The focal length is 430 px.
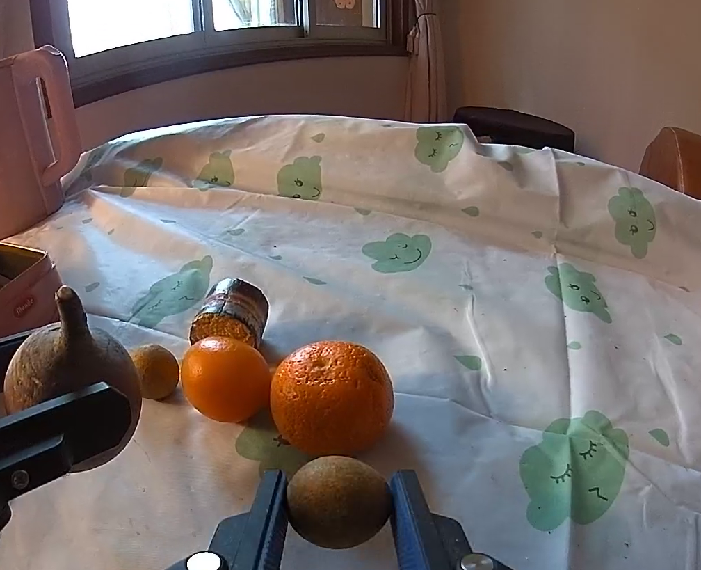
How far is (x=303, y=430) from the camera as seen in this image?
0.461 ft

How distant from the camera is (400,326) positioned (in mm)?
220

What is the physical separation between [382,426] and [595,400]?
0.108 m

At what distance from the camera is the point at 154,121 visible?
1200mm

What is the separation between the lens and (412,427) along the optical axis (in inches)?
6.40

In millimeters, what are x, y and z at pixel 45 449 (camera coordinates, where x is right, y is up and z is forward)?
(-70, -34, 74)

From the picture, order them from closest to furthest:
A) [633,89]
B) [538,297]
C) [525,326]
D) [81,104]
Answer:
1. [525,326]
2. [538,297]
3. [81,104]
4. [633,89]

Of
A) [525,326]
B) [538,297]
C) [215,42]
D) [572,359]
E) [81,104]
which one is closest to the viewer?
[572,359]

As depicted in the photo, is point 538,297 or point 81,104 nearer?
point 538,297

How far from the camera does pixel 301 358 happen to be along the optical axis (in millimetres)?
156

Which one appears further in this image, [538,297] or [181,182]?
[181,182]

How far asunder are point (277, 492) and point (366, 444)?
0.177 ft

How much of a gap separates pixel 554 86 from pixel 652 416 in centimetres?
237.5

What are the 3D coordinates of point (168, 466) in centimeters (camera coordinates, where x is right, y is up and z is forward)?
(-7.3, -7.0, 14.8)

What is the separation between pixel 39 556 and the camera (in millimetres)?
105

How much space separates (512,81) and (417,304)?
94.07 inches

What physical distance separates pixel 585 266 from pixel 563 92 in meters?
2.223

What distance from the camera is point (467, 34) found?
6.974 feet

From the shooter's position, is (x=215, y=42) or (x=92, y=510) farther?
(x=215, y=42)

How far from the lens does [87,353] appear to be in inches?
4.10

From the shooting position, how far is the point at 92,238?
13.29 inches

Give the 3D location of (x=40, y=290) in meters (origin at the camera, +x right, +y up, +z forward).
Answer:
(-0.185, 0.006, 0.209)

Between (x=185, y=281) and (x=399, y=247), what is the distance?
5.80 inches
